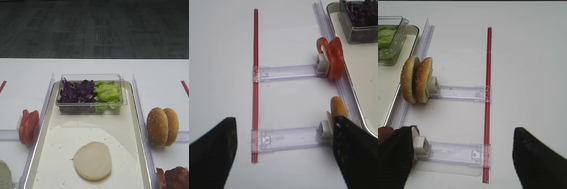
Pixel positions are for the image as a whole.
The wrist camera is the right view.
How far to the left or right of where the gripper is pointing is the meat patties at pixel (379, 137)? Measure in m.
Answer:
0.12 to the left
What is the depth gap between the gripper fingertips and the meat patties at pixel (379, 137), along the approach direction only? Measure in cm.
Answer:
14
